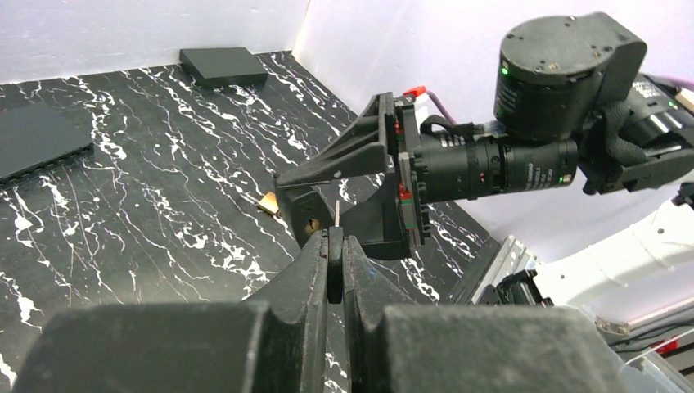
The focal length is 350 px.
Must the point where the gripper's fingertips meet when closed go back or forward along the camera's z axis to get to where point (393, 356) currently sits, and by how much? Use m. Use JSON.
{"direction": "back", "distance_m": 0.116}

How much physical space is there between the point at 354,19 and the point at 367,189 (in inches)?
16.59

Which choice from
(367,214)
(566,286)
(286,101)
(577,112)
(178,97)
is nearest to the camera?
(577,112)

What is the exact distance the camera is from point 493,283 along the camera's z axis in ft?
2.280

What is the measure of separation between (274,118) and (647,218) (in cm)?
63.4

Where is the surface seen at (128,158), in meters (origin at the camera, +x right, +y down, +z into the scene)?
(-0.323, -0.063, 0.535)

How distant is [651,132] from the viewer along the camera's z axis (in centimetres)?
22.5

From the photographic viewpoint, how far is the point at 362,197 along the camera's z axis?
69.9cm

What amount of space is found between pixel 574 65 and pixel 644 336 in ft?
2.547

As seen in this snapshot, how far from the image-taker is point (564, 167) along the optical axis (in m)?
0.243

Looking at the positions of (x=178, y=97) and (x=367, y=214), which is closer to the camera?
(x=367, y=214)

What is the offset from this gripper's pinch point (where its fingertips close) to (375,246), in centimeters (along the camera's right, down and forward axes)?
(2.9, 1.8, 12.3)

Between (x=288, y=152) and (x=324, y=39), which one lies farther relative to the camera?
(x=324, y=39)

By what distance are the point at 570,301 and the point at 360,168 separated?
40.3 centimetres

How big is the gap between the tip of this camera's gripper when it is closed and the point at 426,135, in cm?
15.4

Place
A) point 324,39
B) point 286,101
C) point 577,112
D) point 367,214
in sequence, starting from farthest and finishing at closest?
point 324,39, point 286,101, point 367,214, point 577,112

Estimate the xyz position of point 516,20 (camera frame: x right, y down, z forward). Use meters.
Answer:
(0.320, -0.325, 0.637)

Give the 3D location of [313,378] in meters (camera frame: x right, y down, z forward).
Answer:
(-0.005, 0.032, 0.064)

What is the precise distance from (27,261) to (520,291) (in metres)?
0.627

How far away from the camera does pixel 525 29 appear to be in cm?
20.7

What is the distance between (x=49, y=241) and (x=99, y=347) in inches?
19.90

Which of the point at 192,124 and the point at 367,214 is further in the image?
the point at 192,124

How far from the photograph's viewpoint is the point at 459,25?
2.294ft

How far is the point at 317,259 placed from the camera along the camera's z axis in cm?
11.1

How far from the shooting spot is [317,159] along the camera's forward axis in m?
0.257

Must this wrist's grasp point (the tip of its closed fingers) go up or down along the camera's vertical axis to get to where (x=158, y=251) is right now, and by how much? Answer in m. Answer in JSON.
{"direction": "down", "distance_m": 0.051}

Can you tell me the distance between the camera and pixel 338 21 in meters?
0.863
